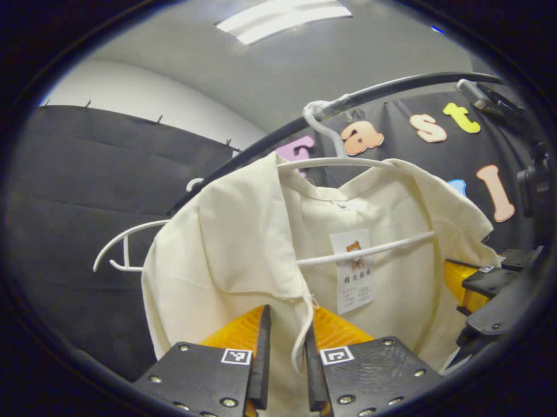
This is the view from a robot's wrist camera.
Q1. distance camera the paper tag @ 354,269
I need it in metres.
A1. 0.161 metres, roughly.

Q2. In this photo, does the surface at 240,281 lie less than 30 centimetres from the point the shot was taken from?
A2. Yes.

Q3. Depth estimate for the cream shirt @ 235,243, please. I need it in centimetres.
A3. Maybe 12.6 centimetres.

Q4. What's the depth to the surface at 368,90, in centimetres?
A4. The depth is 15.4 centimetres.

